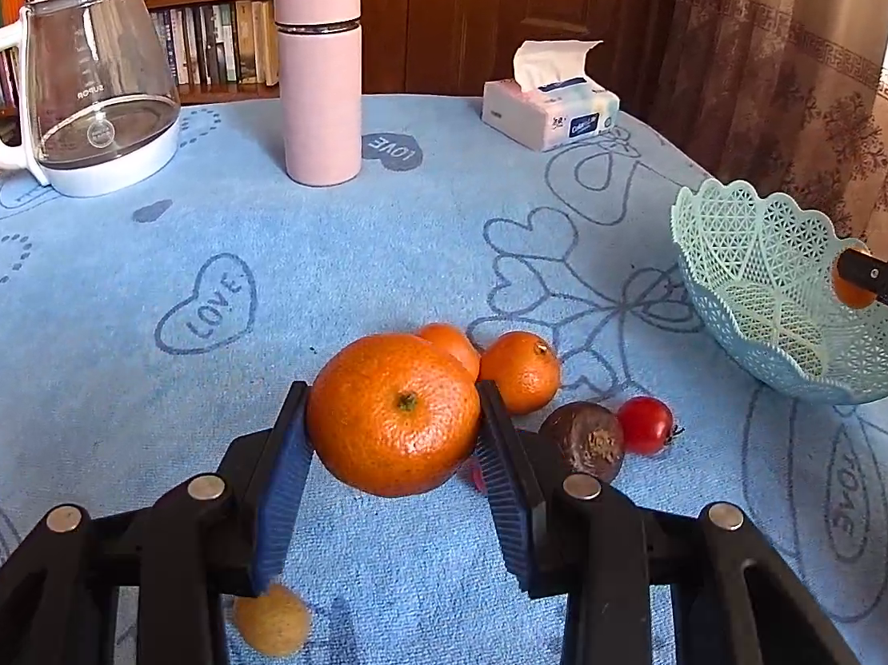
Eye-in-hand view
Question: Moving at the same steady speed straight from the camera, which could the gripper reach first, the tissue pack seen at column 547, row 117 or the dark wrinkled fruit seen at column 587, row 431?
Answer: the dark wrinkled fruit

Question: Suppose you skip the small brown fruit seen at column 271, row 622 except when it is nearer the camera than the pink flask seen at column 316, row 9. Do you skip the small brown fruit seen at column 271, row 622?
Answer: no

Question: From the camera's view, to catch the dark wrinkled fruit seen at column 587, row 431 before it topples sideways into the pink flask seen at column 316, row 9, put the support on its right or left side?
Answer: left

Question: With x increasing rightward in the image, would sorting the list [the tissue pack seen at column 547, row 117, the orange seen at column 391, row 412] by descending x leave it unchanged?
Answer: yes

Question: In a depth map coloured red for near and blue for far, would the pink flask seen at column 316, row 9 be redder than the small brown fruit seen at column 271, row 622?
Answer: no

Question: In a mirrored copy of this image, which would be further right, the dark wrinkled fruit seen at column 587, row 431 or the orange seen at column 391, row 412?
Answer: the orange

